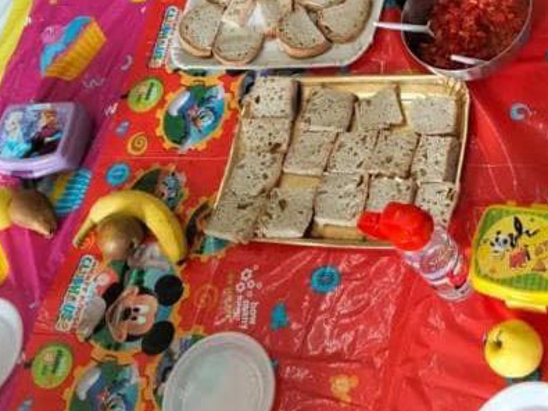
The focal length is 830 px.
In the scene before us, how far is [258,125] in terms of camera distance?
1.32m

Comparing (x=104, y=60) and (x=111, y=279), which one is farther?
(x=104, y=60)

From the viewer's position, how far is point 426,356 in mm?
1060

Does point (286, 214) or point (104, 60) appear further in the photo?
point (104, 60)

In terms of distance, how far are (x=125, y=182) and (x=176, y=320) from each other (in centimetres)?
29

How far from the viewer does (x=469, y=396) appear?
3.32 ft

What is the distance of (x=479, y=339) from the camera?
103 centimetres

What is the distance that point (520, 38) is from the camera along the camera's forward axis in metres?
1.14

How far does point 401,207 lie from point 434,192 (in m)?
0.18

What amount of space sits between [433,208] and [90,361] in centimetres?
56

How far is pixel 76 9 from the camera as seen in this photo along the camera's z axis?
5.61ft

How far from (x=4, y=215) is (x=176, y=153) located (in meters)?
0.32

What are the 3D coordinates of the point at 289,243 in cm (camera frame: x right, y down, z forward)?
(2, 5, 122)

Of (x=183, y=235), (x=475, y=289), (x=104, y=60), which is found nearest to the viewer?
(x=475, y=289)

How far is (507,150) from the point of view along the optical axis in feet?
3.67

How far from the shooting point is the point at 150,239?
1355mm

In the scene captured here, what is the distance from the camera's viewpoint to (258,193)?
128cm

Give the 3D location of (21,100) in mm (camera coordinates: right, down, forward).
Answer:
(-475, -204, 1677)

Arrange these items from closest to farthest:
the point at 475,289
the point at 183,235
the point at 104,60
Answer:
the point at 475,289 → the point at 183,235 → the point at 104,60

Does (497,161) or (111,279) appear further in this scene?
(111,279)

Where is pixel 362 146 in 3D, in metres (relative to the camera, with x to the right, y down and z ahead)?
(0.13, -0.09, 1.23)

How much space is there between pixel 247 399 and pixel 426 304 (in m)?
0.27

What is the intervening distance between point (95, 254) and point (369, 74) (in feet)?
1.71
